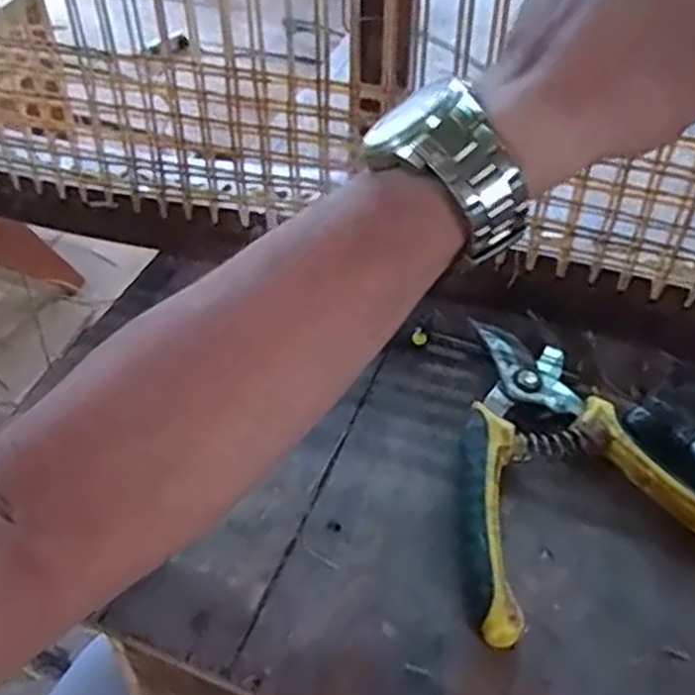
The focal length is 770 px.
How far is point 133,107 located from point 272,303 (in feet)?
0.715

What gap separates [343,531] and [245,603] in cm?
5.7

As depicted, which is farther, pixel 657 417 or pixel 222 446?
pixel 657 417

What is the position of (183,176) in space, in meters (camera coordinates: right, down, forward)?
(-0.098, -0.102, 0.450)

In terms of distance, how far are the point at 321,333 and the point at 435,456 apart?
14.7cm

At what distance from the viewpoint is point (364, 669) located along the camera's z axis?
320 mm

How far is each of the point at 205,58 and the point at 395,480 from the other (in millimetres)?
238

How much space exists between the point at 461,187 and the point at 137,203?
0.924ft

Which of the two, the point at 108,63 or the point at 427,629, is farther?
the point at 108,63

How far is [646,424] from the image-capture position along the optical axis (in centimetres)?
39.9

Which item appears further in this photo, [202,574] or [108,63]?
[108,63]

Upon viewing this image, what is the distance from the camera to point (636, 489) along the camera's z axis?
1.255 feet

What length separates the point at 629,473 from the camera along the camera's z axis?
38.1cm

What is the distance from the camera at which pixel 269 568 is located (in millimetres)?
351

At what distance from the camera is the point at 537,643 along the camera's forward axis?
1.097 ft

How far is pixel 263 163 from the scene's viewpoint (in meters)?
0.432

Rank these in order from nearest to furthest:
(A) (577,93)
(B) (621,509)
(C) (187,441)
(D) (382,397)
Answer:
(A) (577,93) → (C) (187,441) → (B) (621,509) → (D) (382,397)

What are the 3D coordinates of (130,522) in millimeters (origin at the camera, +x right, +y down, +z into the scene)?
(-78, 62, 277)

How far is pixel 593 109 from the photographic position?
24.6 cm

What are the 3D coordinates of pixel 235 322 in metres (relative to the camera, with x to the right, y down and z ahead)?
(-0.040, -0.009, 0.271)

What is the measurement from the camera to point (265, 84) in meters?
0.396

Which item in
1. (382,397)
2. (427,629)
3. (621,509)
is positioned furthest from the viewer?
(382,397)

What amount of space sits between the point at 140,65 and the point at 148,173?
0.230ft
